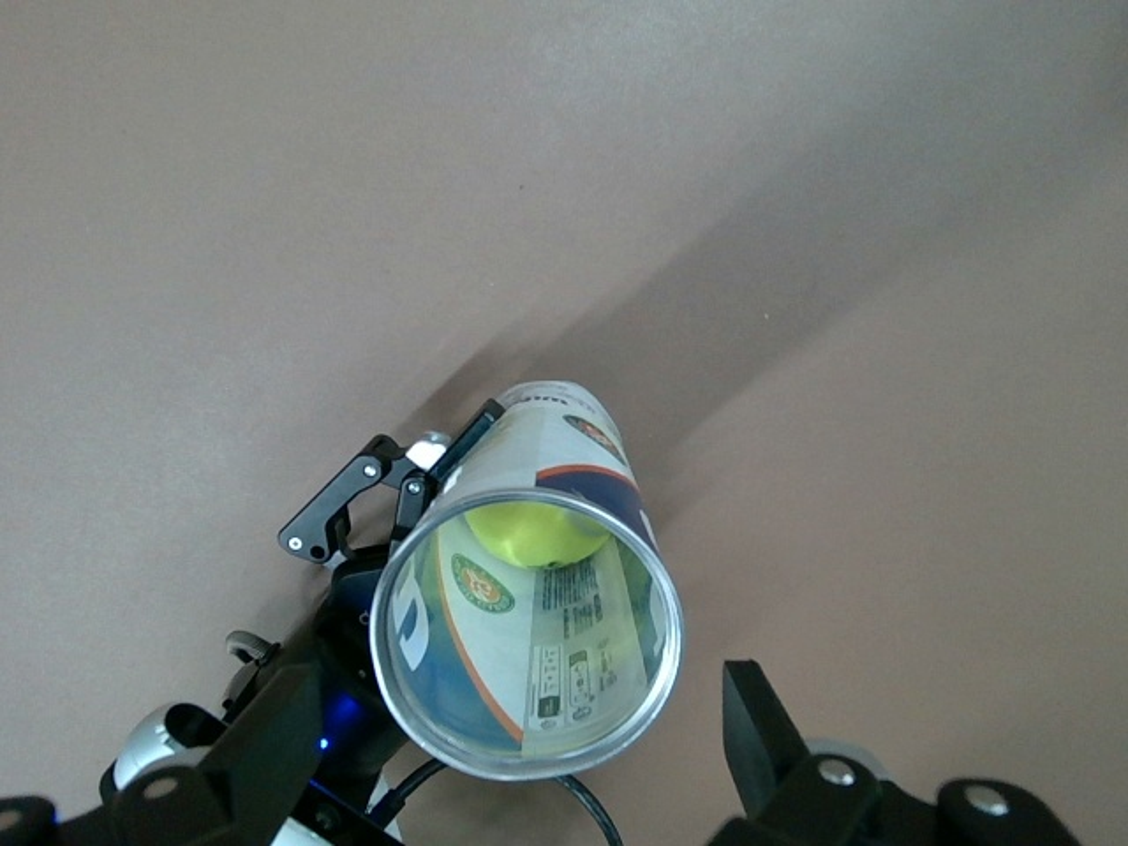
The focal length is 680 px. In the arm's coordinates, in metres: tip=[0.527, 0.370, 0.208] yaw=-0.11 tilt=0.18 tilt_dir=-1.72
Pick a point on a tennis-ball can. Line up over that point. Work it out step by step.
Tennis-ball can: pixel (526, 626)
Going straight down, the gripper lands at: (536, 524)
Offset right in the picture ≈ -0.003 m
Offset up in the picture ≈ -0.025 m
Picture right, in the arm's axes = (cos(yaw), sin(yaw)) = (cos(-0.11), sin(-0.11)) = (0.994, -0.110)
Picture up, in the arm's axes = (-sin(yaw), cos(yaw)) = (0.110, 0.994)
Move = offset right × picture right + offset up × picture up = -0.003 × (0.994, -0.110) + (-0.025) × (0.110, 0.994) = (-0.006, -0.025) m
New position = tip + move = (0.527, 0.370) + (-0.006, -0.025) = (0.521, 0.345) m
Distance to move = √((-0.006)² + (-0.025)²) = 0.026 m
Lined up already (within 0.02 m)? 0.026 ≥ 0.02, so no
